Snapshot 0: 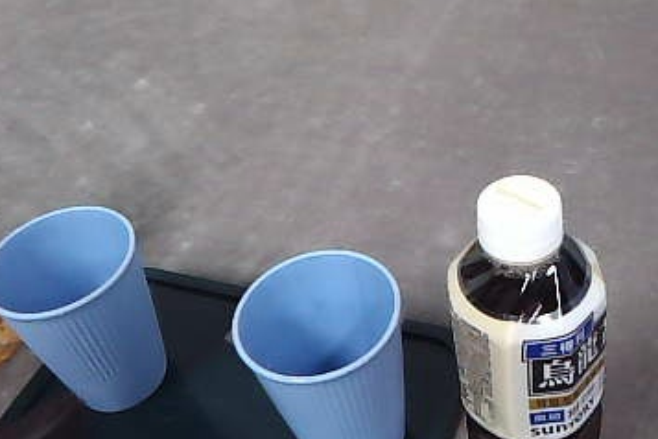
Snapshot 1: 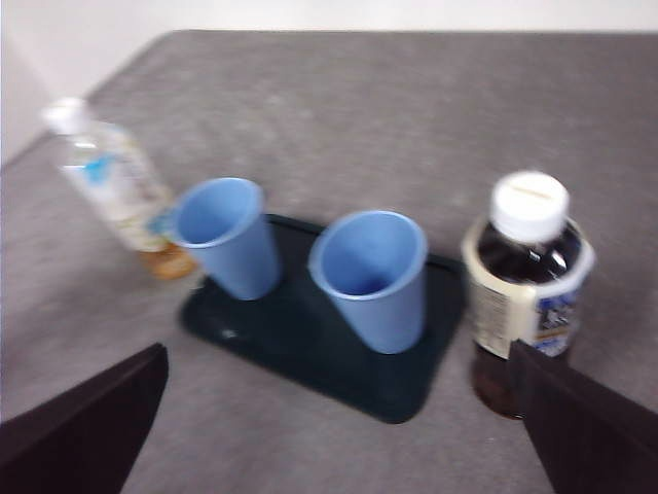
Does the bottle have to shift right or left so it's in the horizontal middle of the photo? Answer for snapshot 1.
left
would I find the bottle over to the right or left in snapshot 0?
right
